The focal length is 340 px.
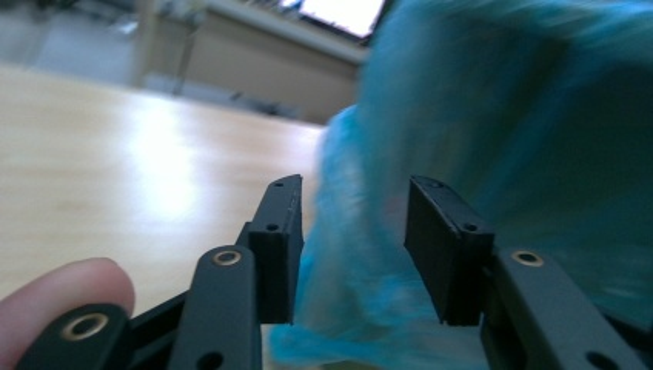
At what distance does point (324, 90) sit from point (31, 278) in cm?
184.7

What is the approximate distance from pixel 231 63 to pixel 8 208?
150.6cm

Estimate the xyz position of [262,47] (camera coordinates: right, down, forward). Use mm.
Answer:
(-305, -661, 1597)

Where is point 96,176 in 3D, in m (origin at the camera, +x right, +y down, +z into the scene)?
(-0.182, -0.007, 0.262)

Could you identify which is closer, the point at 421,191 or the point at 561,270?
the point at 561,270

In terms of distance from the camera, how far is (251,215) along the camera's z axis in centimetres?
29.9

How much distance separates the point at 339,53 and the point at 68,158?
173.1 centimetres

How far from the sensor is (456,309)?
0.079 metres

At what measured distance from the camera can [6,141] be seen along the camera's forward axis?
256 millimetres

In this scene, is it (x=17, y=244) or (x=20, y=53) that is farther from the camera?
(x=20, y=53)

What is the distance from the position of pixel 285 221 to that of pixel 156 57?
5.293 ft

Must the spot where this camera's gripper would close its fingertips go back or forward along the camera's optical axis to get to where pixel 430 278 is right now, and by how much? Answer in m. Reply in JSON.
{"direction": "back", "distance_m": 0.026}

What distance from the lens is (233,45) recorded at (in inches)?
60.12

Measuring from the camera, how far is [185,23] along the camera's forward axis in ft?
4.522

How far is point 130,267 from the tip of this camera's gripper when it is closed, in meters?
0.164

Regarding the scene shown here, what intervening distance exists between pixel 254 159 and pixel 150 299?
0.226 m

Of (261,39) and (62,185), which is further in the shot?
(261,39)

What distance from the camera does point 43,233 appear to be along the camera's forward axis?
0.657 feet

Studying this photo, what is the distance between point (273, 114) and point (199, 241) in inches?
99.89

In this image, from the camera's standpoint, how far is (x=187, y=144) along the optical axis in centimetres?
36.4

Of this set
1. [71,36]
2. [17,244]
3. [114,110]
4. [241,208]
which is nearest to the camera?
[17,244]

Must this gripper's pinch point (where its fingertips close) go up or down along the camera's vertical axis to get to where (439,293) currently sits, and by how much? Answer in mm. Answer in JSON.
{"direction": "down", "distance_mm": 19}

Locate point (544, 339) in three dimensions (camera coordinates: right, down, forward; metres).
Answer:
(0.032, 0.023, 0.049)

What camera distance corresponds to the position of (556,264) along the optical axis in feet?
0.213

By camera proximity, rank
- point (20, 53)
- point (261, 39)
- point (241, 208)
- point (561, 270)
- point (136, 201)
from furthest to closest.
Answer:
point (20, 53) > point (261, 39) > point (241, 208) > point (136, 201) > point (561, 270)

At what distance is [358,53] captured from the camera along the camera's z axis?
1891mm

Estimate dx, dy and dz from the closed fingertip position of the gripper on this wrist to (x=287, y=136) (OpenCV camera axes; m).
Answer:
(-0.068, -0.080, 0.389)
